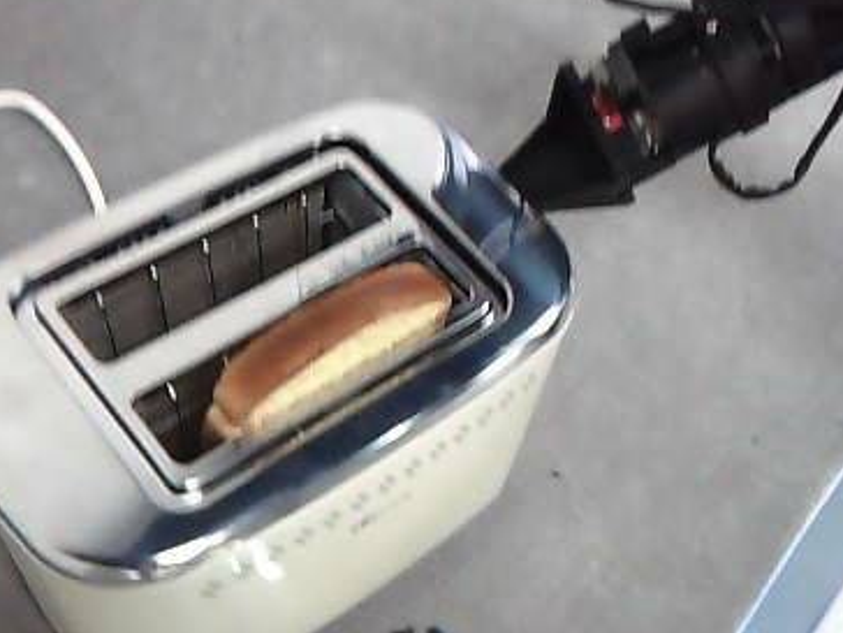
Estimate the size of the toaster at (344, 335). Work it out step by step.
Real span: about 25.1 cm
Endpoints: (2, 538), (543, 219)
Span in the image = sqrt((543 - 2)^2 + (538 - 219)^2) = 628 px
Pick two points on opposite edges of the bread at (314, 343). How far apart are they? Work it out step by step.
Real span: about 3.4 cm
Endpoints: (294, 311), (343, 390)
Span in the image = sqrt((343 - 294)^2 + (390 - 311)^2) = 93 px
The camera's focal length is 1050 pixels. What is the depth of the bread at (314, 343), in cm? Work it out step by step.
Distance from the camera = focal length * real span / span in the image = 1050 * 3.4 / 93 = 38.4 cm
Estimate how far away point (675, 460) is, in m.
0.61
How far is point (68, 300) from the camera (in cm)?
40.3
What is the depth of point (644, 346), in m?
0.65
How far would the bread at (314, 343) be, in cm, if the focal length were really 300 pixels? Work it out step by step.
Distance from the camera = focal length * real span / span in the image = 300 * 3.4 / 93 = 11.0 cm
